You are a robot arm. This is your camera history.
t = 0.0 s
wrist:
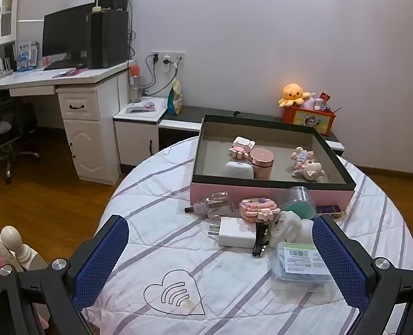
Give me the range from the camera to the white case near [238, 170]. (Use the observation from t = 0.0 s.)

~33.8 centimeters

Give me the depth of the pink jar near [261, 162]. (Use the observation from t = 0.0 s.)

~36.2 centimeters

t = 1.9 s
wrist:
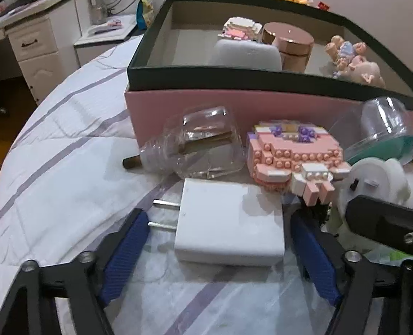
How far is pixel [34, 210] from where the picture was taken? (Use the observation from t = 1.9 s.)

~10.6 centimeters

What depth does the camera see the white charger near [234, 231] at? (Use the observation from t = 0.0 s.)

~28.2 centimeters

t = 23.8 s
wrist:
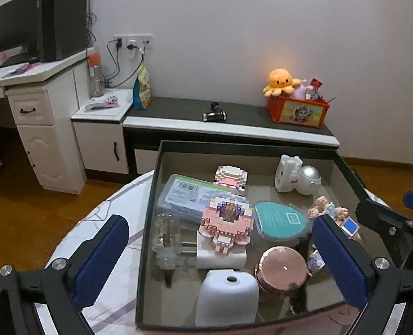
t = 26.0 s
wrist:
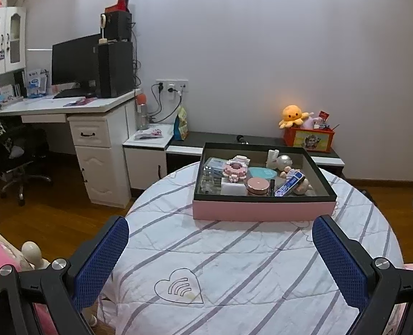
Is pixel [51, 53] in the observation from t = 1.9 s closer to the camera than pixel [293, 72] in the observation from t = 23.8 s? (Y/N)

Y

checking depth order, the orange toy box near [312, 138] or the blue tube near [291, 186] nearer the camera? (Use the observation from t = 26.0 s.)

The blue tube

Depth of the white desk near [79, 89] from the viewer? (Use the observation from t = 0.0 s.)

~100.3 centimeters

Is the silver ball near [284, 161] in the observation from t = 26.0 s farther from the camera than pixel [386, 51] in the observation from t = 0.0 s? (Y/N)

N

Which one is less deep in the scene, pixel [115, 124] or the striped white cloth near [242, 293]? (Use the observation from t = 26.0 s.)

The striped white cloth near [242, 293]

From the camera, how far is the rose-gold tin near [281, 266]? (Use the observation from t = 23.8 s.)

~16.9 centimeters

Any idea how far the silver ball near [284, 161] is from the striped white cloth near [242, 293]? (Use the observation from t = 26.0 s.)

~35.8 centimeters

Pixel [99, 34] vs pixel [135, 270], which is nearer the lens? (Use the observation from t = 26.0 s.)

Pixel [135, 270]

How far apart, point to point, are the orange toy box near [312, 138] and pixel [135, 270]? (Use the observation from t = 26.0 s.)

~137.7 centimeters

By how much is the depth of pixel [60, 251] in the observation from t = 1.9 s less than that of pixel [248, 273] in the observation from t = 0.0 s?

15.3 centimeters

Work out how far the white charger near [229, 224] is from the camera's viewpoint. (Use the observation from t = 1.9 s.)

~9.6 centimeters

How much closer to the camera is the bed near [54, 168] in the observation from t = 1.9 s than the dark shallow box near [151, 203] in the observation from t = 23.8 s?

9.4 centimeters

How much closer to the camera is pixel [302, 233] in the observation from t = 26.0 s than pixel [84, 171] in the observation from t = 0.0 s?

97.0 centimeters

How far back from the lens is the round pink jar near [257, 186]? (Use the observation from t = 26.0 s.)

~41.3 centimeters

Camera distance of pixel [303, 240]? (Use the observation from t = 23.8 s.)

~21.5 centimeters

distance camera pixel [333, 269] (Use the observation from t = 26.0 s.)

~8.0 centimeters

